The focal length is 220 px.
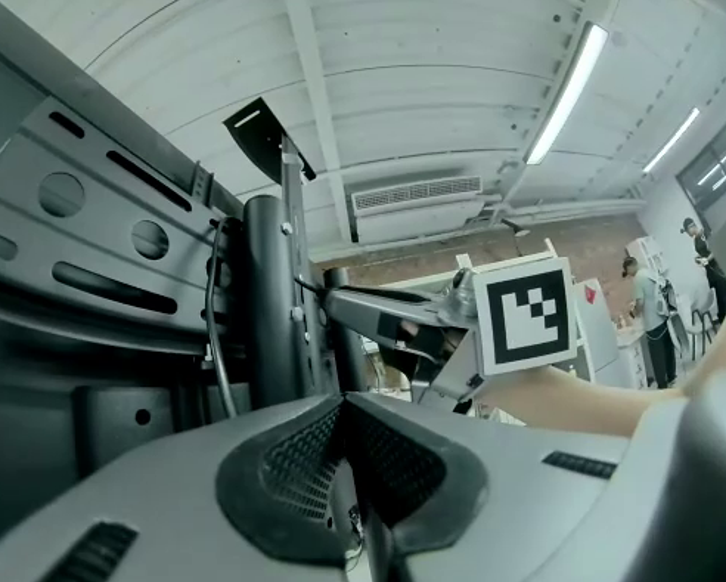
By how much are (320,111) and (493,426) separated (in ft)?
5.391

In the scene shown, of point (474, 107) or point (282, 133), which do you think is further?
point (474, 107)

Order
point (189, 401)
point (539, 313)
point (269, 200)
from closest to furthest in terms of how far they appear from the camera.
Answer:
point (539, 313) → point (189, 401) → point (269, 200)

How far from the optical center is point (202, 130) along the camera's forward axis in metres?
1.106

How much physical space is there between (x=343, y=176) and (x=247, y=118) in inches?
64.81

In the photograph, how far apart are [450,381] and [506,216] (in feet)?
10.273

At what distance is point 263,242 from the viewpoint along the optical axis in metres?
0.192

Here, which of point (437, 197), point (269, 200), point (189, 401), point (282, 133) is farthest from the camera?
point (437, 197)

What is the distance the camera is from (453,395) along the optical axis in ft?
0.493

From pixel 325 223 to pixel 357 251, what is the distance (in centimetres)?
55.3

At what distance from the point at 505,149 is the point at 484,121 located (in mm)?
483

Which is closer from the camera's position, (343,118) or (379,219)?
(343,118)

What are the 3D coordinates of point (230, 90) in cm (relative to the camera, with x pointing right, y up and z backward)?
(-77.9, 124.6, -94.2)

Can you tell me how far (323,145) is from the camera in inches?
55.54

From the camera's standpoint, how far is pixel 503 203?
95.31 inches

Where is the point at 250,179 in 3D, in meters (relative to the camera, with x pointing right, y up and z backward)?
(-0.953, 0.966, -1.643)

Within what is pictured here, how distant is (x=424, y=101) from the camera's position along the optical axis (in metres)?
1.344

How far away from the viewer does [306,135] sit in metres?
1.410

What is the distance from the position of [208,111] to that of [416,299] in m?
1.760

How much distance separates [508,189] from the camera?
91.60 inches

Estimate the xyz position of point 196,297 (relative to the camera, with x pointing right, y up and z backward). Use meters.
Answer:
(-0.126, -0.006, -0.143)

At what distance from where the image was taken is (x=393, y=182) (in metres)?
2.086

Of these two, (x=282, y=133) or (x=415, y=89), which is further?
(x=415, y=89)
